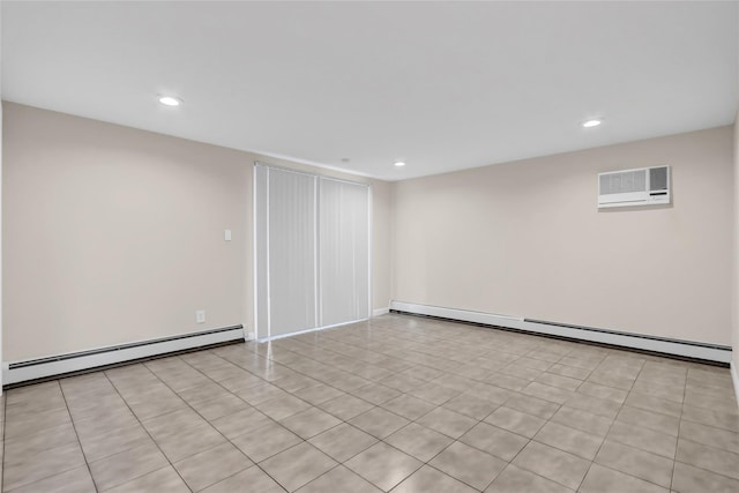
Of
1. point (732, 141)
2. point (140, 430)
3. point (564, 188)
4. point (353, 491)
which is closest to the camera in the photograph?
point (353, 491)

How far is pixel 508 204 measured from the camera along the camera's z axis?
204 inches

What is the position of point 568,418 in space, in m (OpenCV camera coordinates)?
(1.45, 1.25, 2.52)

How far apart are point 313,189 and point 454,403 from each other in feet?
12.0

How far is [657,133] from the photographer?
12.6ft

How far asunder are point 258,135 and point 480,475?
3709 millimetres

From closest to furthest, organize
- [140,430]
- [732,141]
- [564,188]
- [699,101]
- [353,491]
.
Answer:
[353,491] → [140,430] → [699,101] → [732,141] → [564,188]

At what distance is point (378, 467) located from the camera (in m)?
1.97

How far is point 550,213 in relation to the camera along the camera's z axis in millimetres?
4777

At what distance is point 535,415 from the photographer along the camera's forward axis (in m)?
2.57

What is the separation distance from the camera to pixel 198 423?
246cm

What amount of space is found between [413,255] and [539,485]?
468 cm

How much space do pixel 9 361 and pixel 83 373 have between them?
0.55 meters

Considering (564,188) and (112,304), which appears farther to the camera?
(564,188)

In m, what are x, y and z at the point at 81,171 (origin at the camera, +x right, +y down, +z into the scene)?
(-2.78, -0.72, 3.35)

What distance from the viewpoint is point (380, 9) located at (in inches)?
71.3

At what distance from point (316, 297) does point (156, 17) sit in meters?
4.05

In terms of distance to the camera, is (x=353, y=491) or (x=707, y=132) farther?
(x=707, y=132)

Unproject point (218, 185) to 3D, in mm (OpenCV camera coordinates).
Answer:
(-1886, -766, 4344)

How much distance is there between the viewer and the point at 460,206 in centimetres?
574

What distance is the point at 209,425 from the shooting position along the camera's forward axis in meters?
2.42

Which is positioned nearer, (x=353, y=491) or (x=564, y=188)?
(x=353, y=491)

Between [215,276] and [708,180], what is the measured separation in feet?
18.5
